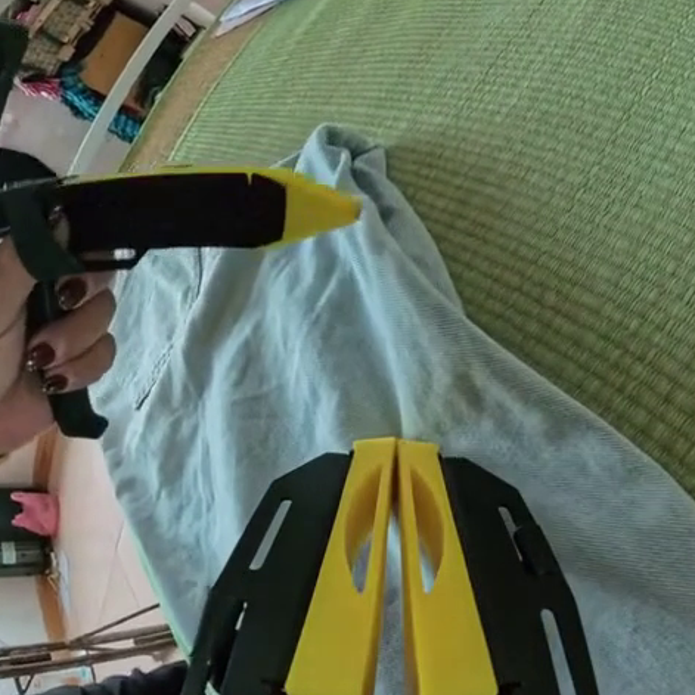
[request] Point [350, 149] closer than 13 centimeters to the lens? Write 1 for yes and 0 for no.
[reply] 0
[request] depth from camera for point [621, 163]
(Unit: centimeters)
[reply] It's roughly 16.2 centimeters from the lens.
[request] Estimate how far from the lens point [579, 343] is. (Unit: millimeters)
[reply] 156 millimeters from the camera.
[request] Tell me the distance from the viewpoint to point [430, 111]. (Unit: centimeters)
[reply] It's roughly 25.1 centimeters from the lens.
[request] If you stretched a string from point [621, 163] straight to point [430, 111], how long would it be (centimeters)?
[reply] They're about 13.0 centimeters apart.
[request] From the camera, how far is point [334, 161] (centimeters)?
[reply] About 25.6 centimeters from the camera.
